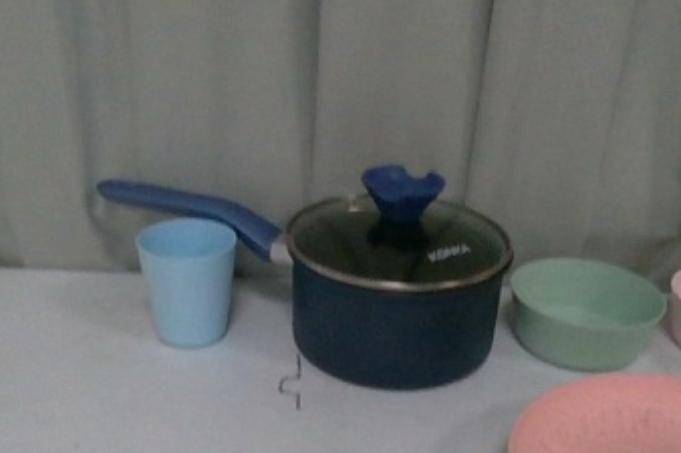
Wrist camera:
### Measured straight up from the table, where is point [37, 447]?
0 millimetres

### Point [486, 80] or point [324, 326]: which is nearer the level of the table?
point [324, 326]

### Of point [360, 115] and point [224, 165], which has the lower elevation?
point [224, 165]

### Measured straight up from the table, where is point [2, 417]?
0 millimetres

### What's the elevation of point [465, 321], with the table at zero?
55 millimetres

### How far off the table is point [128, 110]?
163 millimetres

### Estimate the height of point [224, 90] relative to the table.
182 millimetres

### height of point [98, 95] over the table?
175 millimetres

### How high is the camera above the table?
337 millimetres

